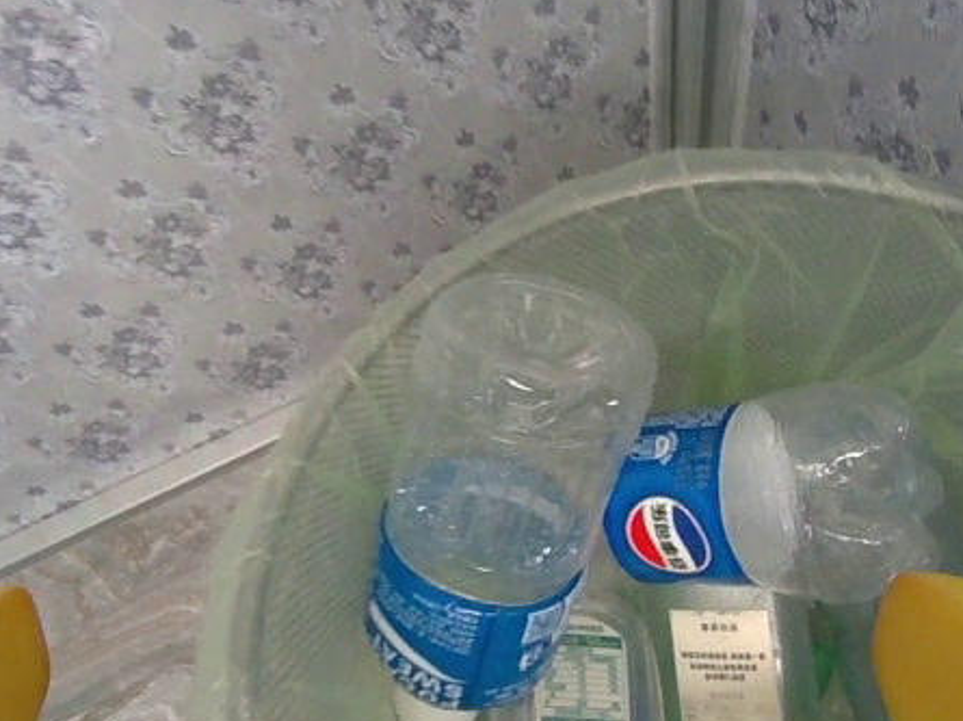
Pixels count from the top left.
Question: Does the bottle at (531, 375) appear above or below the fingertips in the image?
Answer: above

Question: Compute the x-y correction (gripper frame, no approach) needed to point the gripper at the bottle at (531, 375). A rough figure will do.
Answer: right by 21 millimeters / down by 43 millimeters

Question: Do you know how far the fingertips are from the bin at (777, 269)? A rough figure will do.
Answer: about 223 millimeters

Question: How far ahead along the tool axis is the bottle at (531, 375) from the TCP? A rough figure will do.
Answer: about 128 millimeters

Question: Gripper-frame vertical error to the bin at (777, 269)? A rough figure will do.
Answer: down by 39 millimeters

